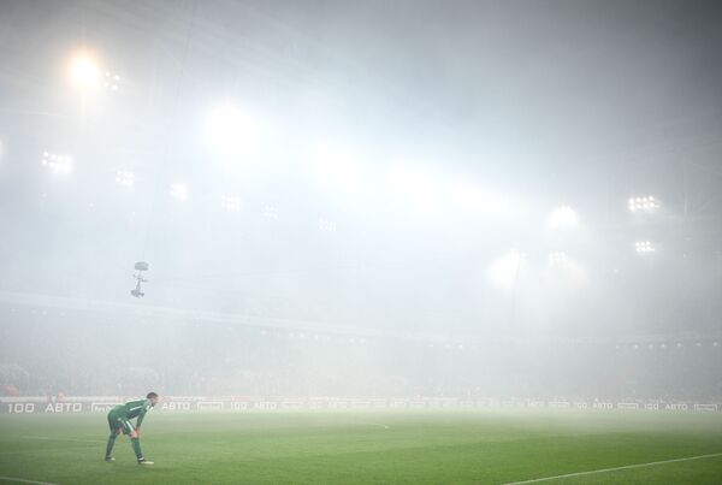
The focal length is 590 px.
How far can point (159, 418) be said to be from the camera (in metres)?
29.8

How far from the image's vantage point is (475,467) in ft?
42.6

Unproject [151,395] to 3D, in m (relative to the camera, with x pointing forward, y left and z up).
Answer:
(12.45, 4.40, -3.20)

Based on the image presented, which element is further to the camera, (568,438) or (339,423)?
(339,423)

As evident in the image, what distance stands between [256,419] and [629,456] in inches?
742

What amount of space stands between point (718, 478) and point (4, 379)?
3765 cm

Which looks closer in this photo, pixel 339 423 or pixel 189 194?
pixel 339 423

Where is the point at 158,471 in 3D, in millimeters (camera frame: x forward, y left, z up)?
(12016, 4095, -4618)

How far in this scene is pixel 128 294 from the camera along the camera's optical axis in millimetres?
47125

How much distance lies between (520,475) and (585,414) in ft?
104

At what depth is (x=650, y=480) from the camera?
11.2m

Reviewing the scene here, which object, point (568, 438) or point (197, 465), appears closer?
point (197, 465)

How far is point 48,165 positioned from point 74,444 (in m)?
29.7

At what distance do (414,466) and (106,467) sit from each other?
6.57 m

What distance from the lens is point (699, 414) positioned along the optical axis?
1700 inches

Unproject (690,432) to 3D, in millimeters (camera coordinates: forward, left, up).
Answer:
(23547, -13027, -7526)

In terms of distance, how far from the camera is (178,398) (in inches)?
1591

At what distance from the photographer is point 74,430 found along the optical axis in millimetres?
21781

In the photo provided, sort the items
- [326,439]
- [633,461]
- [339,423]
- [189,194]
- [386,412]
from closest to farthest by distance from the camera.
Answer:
[633,461], [326,439], [339,423], [386,412], [189,194]

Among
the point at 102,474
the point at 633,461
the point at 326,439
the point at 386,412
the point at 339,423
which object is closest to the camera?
the point at 102,474

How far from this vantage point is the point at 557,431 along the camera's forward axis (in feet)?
76.5

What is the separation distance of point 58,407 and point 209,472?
26878mm

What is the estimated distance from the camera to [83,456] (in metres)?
14.2
